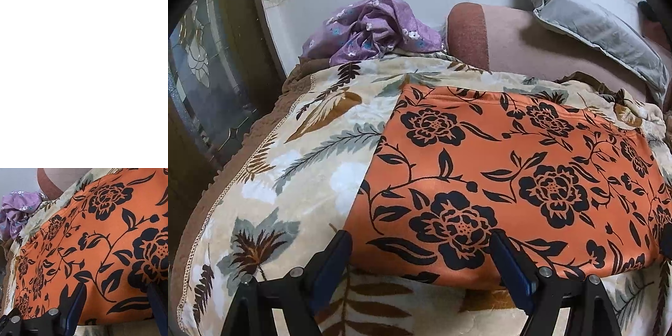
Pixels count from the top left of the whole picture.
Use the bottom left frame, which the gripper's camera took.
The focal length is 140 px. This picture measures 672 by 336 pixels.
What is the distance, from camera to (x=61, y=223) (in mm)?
312

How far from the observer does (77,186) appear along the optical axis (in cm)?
41.2

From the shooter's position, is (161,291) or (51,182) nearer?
(161,291)

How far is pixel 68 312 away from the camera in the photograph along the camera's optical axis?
0.279ft

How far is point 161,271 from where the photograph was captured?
0.099 meters

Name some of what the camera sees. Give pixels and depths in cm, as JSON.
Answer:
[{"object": "crumpled purple flowered garment", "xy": [18, 210], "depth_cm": 60.1}]

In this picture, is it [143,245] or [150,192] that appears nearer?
[143,245]

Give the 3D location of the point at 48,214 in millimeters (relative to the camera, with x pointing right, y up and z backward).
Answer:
(-146, 146, -518)

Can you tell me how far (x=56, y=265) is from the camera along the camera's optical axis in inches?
9.11

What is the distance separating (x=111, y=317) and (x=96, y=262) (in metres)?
0.068

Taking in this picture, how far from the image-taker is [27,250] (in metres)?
0.442

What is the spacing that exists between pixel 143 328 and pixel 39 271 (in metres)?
0.234

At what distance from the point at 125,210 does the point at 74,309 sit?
0.127 metres

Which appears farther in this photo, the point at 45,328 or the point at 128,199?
the point at 128,199

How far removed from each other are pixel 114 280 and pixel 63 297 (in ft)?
0.268

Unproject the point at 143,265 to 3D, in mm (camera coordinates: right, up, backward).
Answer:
(53, -12, -115)

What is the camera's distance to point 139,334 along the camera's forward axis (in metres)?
0.109

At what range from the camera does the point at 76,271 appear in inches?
7.23
